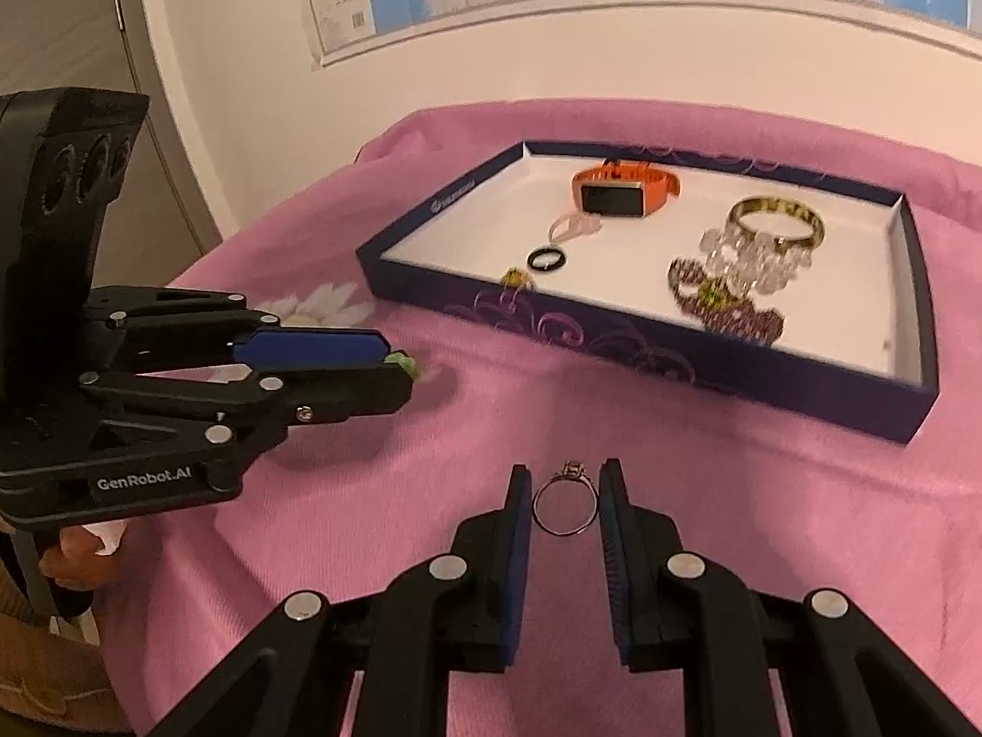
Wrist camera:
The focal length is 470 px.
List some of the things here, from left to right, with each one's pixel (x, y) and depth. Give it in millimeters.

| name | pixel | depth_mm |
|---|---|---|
| black ring | [548, 258] | 271 |
| pink hair tie | [572, 224] | 294 |
| orange smart watch | [615, 188] | 284 |
| gold bracelet | [797, 210] | 271 |
| dark blue box lid | [894, 409] | 140 |

